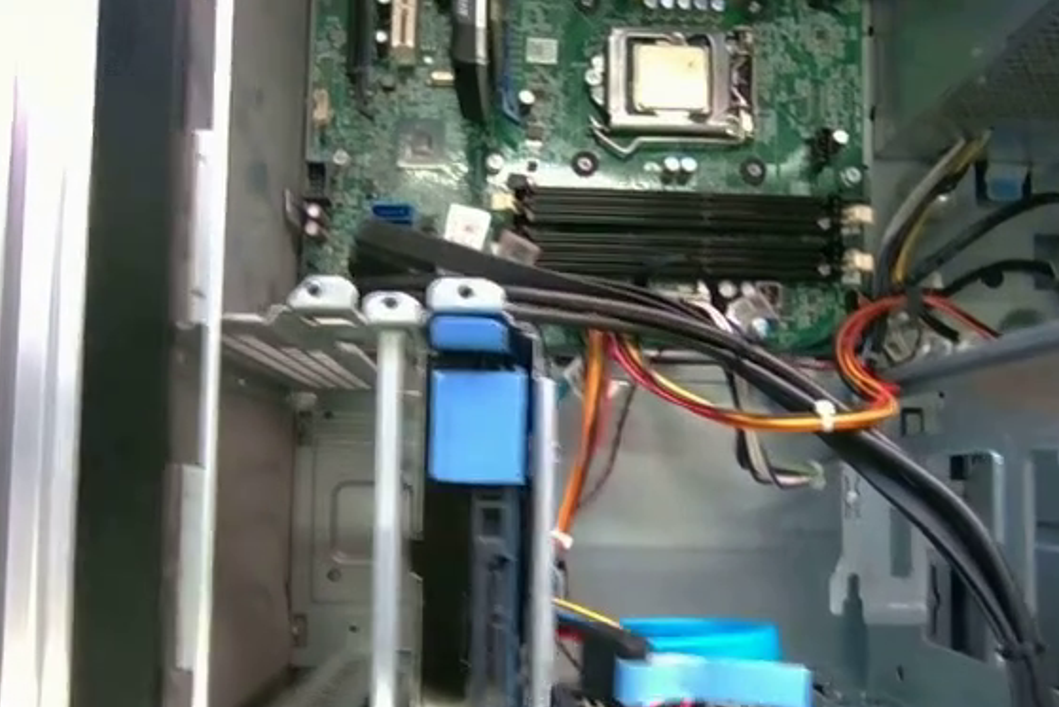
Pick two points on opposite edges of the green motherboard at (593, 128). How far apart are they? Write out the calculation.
Real span ≈ 24.5 cm
Edge pixels: (309, 128), (866, 128)
Span in pixels = 866 - 309 = 557 px
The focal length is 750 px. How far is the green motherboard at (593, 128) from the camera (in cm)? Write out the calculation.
Depth = focal length * real span / span in pixels = 750 * 24.5 / 557 = 33.0 cm
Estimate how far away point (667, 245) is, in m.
0.318
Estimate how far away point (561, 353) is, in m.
0.280
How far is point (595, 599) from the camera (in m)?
0.331
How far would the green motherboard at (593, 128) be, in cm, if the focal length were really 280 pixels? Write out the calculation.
Depth = focal length * real span / span in pixels = 280 * 24.5 / 557 = 12.3 cm
